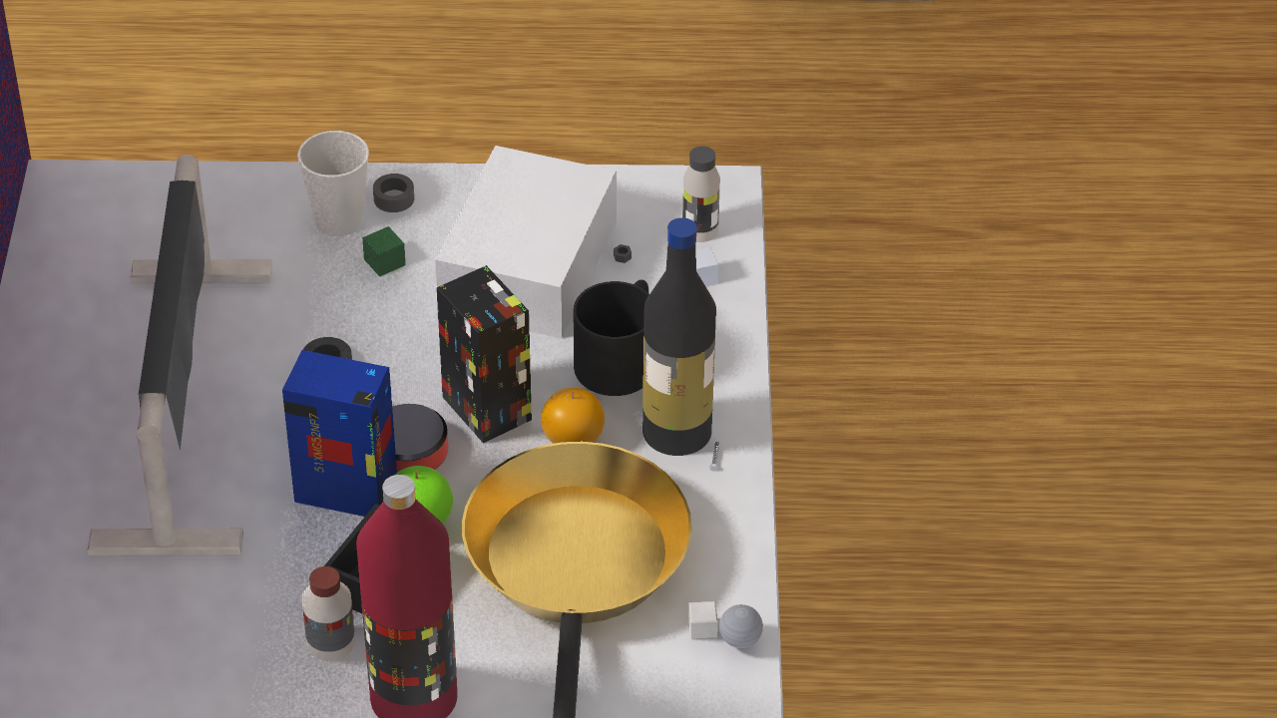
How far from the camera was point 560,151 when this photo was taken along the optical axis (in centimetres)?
501.4

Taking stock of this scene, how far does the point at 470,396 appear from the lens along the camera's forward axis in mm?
3208

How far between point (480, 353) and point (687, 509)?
27.5 centimetres

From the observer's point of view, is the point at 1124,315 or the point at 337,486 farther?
the point at 1124,315

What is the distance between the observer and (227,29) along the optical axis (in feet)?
17.189

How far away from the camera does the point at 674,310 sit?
3.083 meters

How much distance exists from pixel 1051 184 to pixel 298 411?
219.2 centimetres

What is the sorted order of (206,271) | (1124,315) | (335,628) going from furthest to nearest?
(1124,315)
(206,271)
(335,628)

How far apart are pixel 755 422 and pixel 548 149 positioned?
1830 mm

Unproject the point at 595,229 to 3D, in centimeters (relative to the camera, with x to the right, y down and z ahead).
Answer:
(-5.0, -14.8, 339.2)

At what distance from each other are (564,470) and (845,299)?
64.95 inches

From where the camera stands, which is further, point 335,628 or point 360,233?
point 360,233

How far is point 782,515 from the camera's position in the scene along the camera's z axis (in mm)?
4431

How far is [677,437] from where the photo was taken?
3202 millimetres

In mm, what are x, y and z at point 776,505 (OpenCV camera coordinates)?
(207, 219, 4445)

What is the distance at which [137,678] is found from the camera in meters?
2.998

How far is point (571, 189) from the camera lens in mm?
3408
